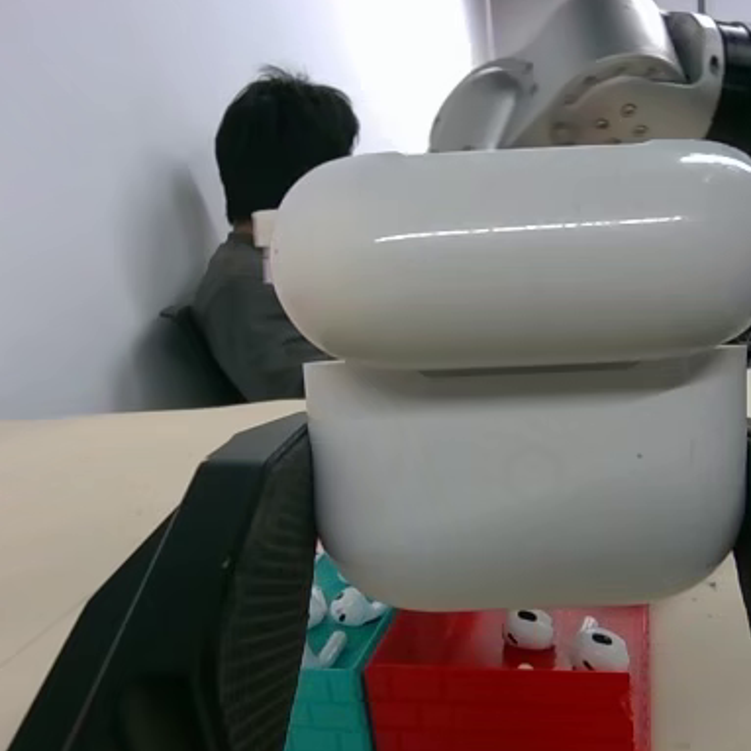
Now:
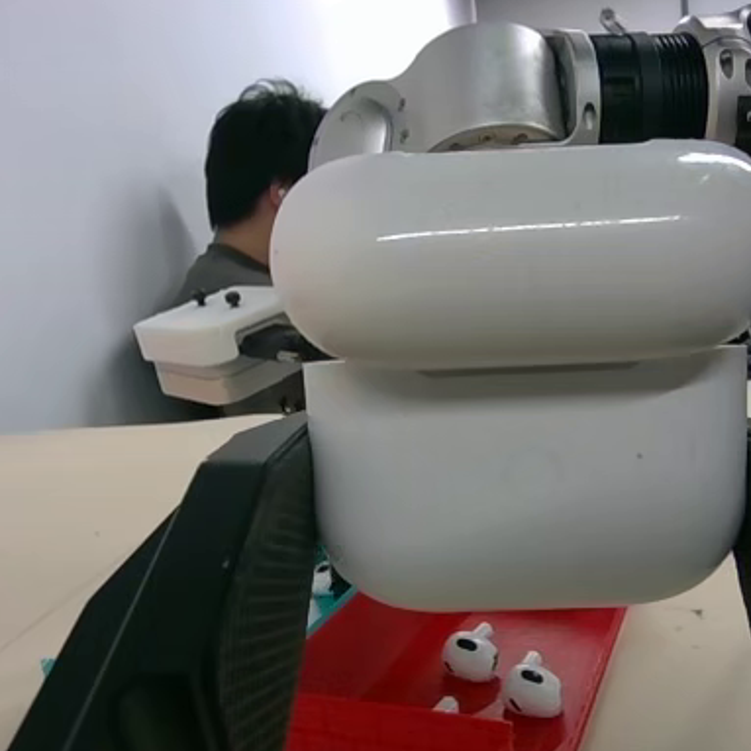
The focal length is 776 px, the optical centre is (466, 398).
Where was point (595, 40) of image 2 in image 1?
moved
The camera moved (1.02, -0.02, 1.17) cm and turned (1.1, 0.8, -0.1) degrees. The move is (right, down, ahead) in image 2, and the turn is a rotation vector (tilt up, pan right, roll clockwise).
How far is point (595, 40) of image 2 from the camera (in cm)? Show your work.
Same point in image 1: it moved, so can't triangulate
Estimated depth ≈ 26.0 cm
